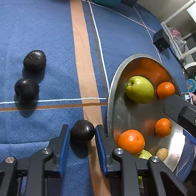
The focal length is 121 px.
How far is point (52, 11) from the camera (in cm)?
17.1
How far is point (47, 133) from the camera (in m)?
0.126
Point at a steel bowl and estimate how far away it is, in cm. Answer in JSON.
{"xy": [111, 107], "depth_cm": 12.7}
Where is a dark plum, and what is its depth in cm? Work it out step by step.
Pixel: (82, 133)
Endpoints: (82, 119), (82, 145)
Apparent span = 145 - 119 = 26 px
Real span ≈ 2.8 cm
Distance = focal length × real span / apparent span = 121 × 2.8 / 26 = 13.0 cm
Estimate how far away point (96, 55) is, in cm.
17.8
